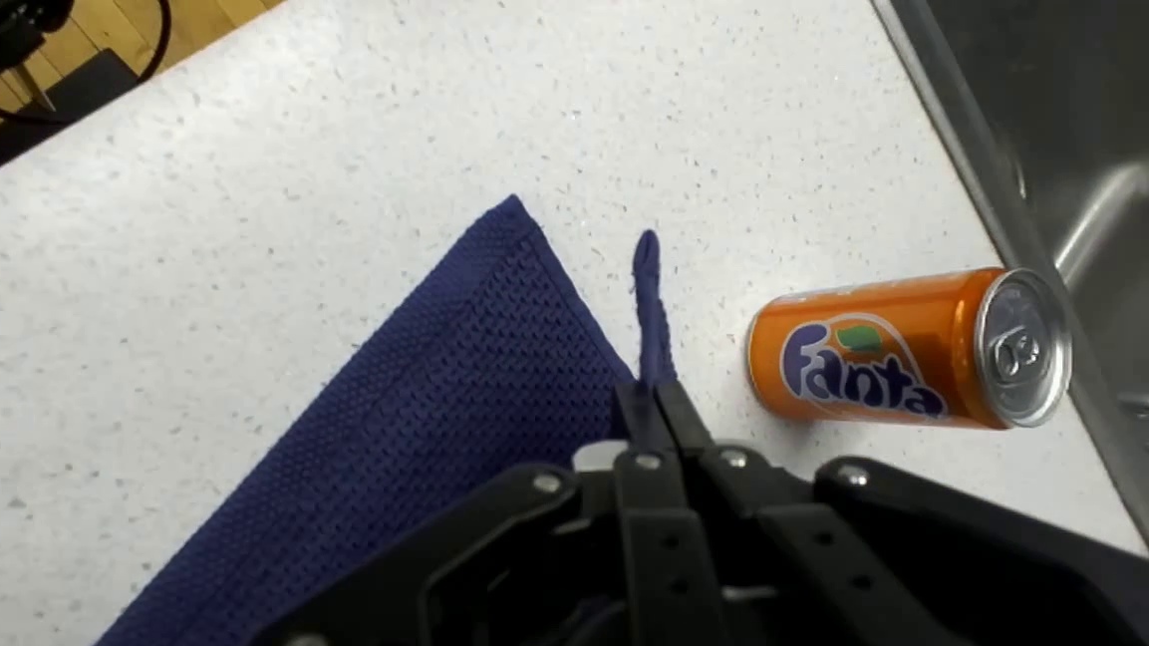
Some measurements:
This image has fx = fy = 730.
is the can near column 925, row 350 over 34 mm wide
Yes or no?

yes

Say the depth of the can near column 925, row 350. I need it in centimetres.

24.9 cm

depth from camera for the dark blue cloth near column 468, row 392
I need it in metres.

0.261 m

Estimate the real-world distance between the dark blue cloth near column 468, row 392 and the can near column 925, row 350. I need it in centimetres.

15.8 cm

